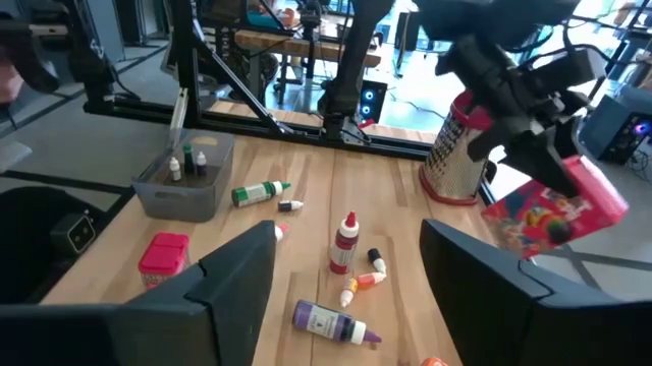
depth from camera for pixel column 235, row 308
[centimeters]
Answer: It's about 7.0 cm away.
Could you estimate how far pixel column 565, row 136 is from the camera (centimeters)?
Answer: Depth: 35.7 cm.
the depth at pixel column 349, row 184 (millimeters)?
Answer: Estimated at 744 mm.
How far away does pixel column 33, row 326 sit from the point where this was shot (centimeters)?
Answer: About 3.4 cm from the camera.
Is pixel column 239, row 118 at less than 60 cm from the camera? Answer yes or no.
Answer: No.
